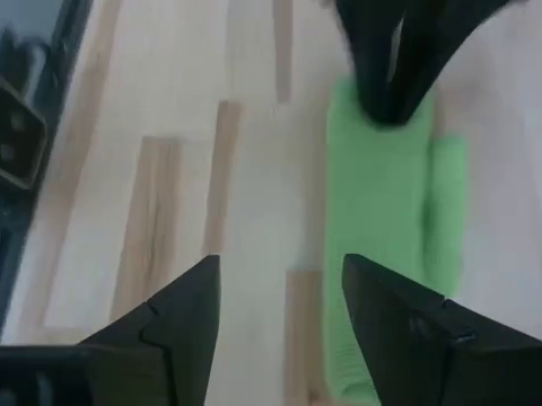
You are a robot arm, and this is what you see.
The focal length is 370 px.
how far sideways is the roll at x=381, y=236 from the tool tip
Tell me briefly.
Estimate: 5.5 centimetres right.
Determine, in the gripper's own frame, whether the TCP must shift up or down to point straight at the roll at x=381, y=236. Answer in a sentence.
The gripper should go down.
